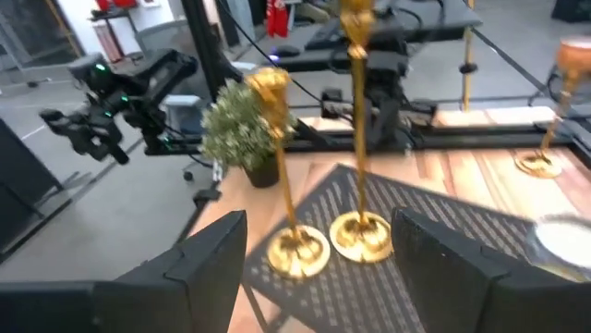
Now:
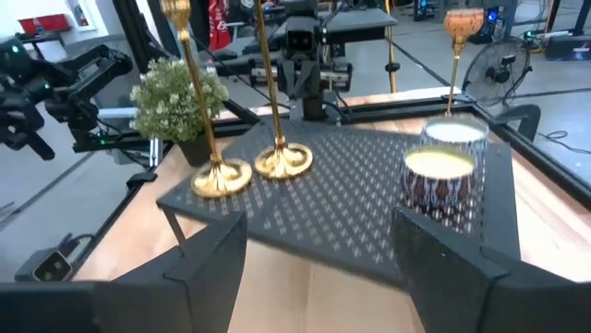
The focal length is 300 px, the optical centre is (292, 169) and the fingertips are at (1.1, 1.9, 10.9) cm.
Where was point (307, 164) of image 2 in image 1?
[388, 249]
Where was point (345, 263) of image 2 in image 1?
out of view
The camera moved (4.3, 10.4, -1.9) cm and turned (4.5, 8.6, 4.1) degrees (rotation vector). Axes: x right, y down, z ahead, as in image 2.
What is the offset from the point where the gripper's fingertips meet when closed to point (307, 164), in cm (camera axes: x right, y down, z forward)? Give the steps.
Same point in image 1: (388, 249)
Lens distortion: small
With the camera's turn undone = (388, 249) rotated by (-4.5, -8.6, -4.1) degrees = (348, 266)
Shift in y = 266 - 164 = 102 px
Pixels from centre = 266 - 169 = 97 px
Depth = (focal length * move down - pixels from centre * move ahead) / shift = (300 * 10.4 - 97 * (-1.9)) / 102 = (3120 - (-184.3)) / 102 = 3304.3 / 102 = 32.4 cm
Right of the camera = (x - centre x) * depth / focal length = (307 - 292) * 32.4 / 300 = 1.6 cm
Down from the camera = (y - centre y) * depth / focal length = (164 - 169) * 32.4 / 300 = -0.5 cm
Offset = (right, down, depth) - fingertips = (1.6, -0.5, 32.4) - (1.1, 1.9, 10.9) = (0.5, -2.4, 21.5) cm
Would closing now pinch that exact spot? no
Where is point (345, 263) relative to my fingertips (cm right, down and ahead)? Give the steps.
Same point in image 1: out of view, so can't triangulate
Estimated depth ≈ 22.0 cm
Right of the camera = (x - centre x) * depth / focal length = (345 - 292) * 22.0 / 300 = 3.9 cm
Down from the camera = (y - centre y) * depth / focal length = (263 - 169) * 22.0 / 300 = 6.9 cm
Offset = (right, down, depth) - fingertips = (3.9, 6.9, 22.0) - (1.1, 1.9, 10.9) = (2.8, 5.0, 11.1) cm
Would closing now pinch that exact spot? no
